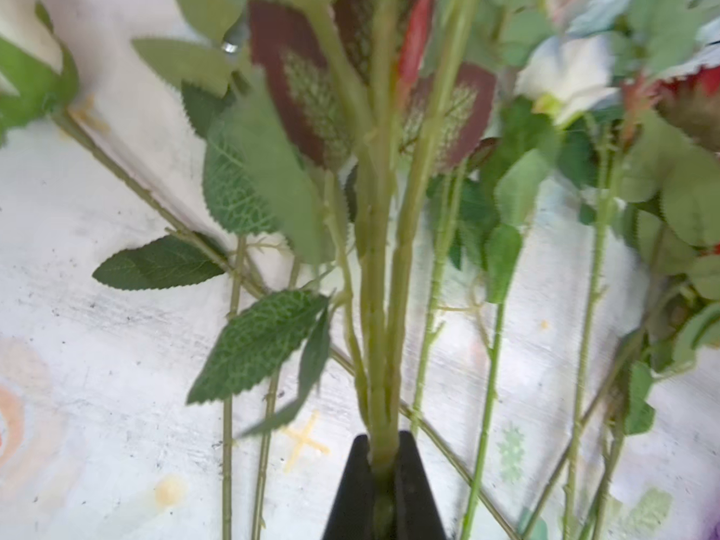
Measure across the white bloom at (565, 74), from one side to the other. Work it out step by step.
Physical size: about 5.1 cm
Opposite edges: (544, 41), (588, 109)
Size in pixels = sqrt((588 - 544)^2 + (109 - 41)^2) = 81 px
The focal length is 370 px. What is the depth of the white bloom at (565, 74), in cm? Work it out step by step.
Distance = focal length * physical size / size in pixels = 370 * 5.1 / 81 = 23.3 cm
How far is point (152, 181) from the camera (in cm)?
18.4
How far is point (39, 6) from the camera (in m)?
0.148
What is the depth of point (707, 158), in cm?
27.2
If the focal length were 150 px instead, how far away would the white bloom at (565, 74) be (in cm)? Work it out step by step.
Distance = focal length * physical size / size in pixels = 150 * 5.1 / 81 = 9.4 cm
